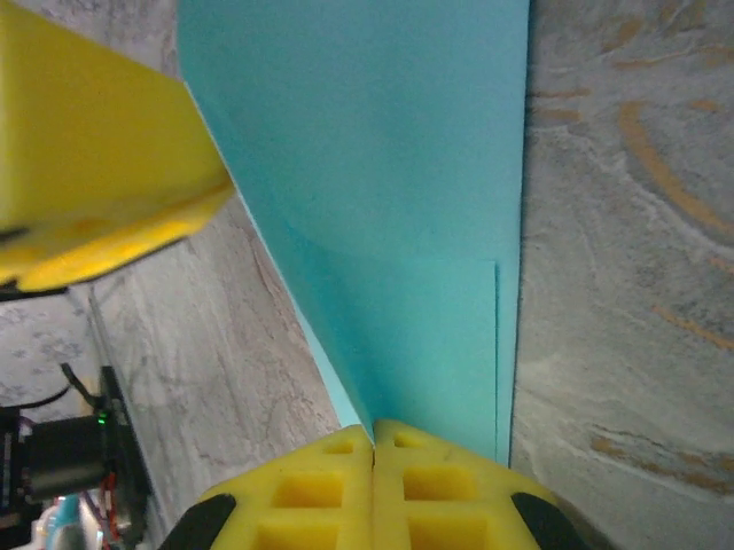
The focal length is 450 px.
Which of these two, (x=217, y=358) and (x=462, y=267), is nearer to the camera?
(x=462, y=267)

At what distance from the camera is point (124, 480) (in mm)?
349

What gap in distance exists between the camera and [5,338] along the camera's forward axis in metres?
0.583

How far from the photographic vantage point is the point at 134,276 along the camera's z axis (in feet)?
1.212

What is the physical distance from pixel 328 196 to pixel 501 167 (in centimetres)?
4.4

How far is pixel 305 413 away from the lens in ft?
0.456

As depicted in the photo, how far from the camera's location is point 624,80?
6.5cm

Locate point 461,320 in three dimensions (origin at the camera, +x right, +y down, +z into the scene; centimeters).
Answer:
(1.8, 0.9, 8.5)

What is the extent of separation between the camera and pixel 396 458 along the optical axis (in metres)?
0.074

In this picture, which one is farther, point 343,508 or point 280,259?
point 280,259

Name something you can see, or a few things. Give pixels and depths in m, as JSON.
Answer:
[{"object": "paper", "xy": [401, 229], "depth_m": 0.094}]

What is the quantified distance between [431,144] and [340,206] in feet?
0.093

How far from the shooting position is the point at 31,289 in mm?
102

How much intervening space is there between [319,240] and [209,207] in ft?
0.090

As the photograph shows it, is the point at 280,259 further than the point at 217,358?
No

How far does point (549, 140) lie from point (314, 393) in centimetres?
9.6

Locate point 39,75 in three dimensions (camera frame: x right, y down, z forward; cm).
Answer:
(-4.9, -3.0, 6.6)

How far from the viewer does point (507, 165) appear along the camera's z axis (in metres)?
0.079
